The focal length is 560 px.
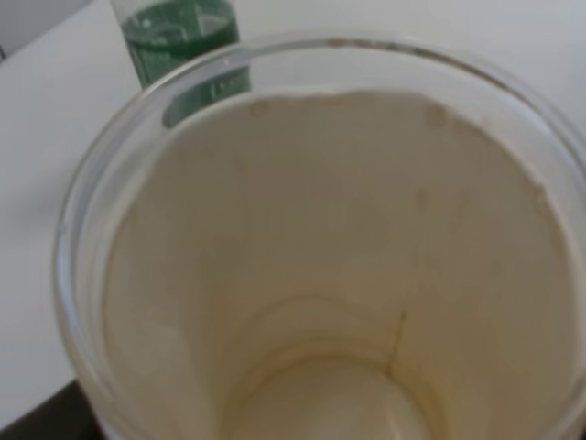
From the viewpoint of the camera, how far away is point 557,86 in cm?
38.5

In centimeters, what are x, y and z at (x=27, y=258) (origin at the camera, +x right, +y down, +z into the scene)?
(-13.7, 2.2, 29.1)

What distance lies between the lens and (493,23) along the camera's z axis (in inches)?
19.04

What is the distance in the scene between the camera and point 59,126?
412 mm

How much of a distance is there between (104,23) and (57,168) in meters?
0.28

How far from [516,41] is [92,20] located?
0.42 m

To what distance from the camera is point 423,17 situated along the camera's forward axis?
0.51 meters

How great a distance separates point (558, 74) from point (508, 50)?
0.172ft

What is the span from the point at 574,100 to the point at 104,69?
1.216 feet

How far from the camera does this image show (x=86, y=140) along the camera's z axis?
1.281ft

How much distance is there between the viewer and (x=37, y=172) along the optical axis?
360 millimetres

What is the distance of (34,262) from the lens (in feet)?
0.95

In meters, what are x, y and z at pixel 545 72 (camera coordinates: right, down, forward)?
(0.181, -0.103, 0.402)

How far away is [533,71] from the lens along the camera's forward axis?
1.328 feet
